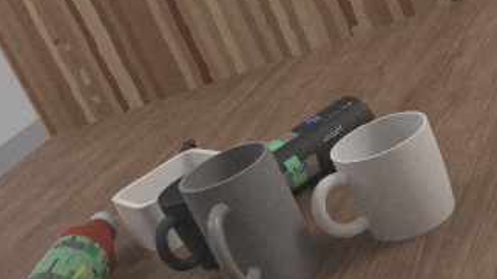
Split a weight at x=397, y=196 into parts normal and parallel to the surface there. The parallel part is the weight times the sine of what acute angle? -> about 87°
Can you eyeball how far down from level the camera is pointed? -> about 16°
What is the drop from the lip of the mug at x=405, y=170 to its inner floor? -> about 6.5 centimeters
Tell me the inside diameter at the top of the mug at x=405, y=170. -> about 6.8 centimeters
